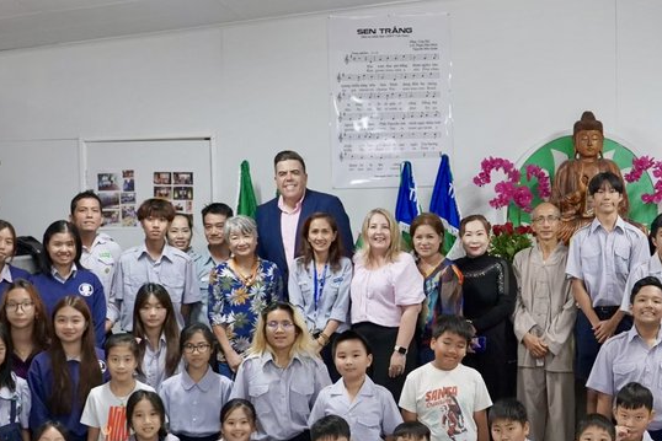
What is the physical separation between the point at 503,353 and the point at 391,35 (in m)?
2.63

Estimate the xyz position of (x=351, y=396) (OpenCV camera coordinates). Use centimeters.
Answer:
(8, 72, 439)

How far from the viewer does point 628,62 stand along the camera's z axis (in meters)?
6.73

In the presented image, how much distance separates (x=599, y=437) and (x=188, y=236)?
8.91ft

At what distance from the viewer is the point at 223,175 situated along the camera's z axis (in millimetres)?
7029

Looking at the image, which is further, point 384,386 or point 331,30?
point 331,30

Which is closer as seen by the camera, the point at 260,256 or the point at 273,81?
the point at 260,256

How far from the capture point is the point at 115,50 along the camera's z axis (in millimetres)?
7094

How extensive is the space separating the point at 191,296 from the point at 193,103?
1.88 meters

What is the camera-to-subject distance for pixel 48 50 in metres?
7.13

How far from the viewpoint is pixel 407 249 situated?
6.19 m

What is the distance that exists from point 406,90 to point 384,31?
401 millimetres

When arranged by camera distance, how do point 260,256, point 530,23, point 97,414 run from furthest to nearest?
point 530,23 > point 260,256 > point 97,414

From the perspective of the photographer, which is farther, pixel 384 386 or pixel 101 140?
pixel 101 140

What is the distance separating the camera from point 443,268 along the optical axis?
16.9ft

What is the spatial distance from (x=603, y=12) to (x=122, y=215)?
3.32m

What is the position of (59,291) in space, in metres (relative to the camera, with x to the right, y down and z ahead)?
(-1.23, 0.33, 5.10)

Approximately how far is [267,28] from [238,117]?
1.93 feet

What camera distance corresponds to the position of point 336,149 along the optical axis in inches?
274

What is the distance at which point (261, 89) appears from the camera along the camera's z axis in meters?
7.00

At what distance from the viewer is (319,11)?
695cm

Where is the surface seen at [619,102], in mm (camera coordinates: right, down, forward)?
(1838, -759, 6731)

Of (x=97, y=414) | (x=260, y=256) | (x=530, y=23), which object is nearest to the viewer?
(x=97, y=414)
